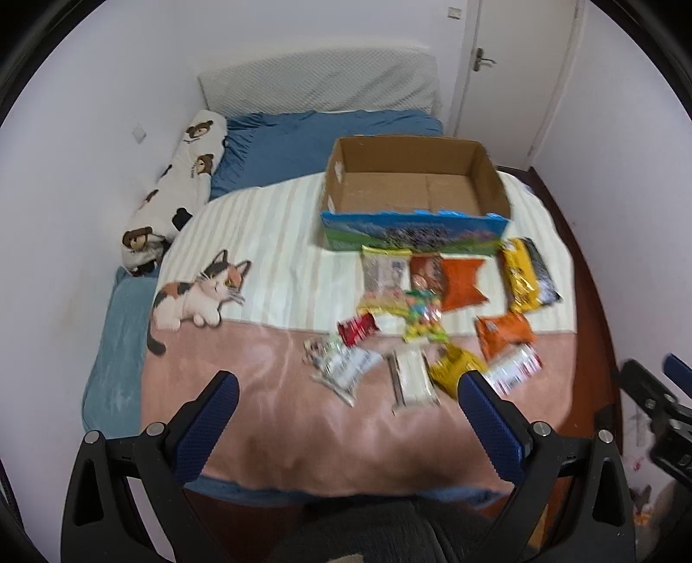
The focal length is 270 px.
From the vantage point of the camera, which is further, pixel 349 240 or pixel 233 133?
pixel 233 133

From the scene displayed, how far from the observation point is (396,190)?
1.864 ft

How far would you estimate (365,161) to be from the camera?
0.573 metres

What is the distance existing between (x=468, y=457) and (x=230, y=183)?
4.456 ft

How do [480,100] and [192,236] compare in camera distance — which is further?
[480,100]

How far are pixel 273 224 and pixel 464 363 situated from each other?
0.445 metres

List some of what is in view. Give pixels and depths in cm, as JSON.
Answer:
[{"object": "grey-white wrapper", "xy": [346, 373], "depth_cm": 40.4}, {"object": "bed", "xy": [302, 130], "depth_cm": 133.8}]

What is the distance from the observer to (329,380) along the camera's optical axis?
404mm

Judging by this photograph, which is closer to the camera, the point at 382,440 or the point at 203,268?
the point at 382,440

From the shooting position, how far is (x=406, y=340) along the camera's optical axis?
0.428 m

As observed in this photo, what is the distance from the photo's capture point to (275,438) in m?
0.372

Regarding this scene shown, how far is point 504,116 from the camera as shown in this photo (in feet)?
4.484

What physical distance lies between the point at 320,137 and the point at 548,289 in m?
1.317

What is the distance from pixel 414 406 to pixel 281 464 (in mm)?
230

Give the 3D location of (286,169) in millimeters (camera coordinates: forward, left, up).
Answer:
(1178, 266, 567)

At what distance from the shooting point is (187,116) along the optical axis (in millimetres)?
1182

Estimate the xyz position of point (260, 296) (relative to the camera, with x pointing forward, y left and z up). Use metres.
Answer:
(0.474, 0.148, -0.012)

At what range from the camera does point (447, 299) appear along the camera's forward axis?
435mm
